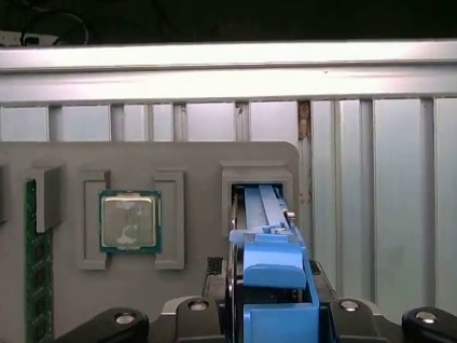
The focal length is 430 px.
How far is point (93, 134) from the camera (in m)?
0.27
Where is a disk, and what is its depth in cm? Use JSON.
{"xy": [275, 261], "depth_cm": 12.8}
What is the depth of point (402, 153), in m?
0.28
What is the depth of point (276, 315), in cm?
11.3
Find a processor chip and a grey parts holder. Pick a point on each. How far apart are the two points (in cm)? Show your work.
Processor chip: pixel (130, 220), depth ≈ 25.1 cm
Grey parts holder: pixel (169, 160), depth ≈ 26.2 cm
Offset in the image plane ≈ 4.1 cm
Depth offset = 26.2 − 25.1 = 1.1 cm
Total distance = √(offset in the image plane² + depth offset²) = √(4.1² + 1.1²) = 4.2 cm
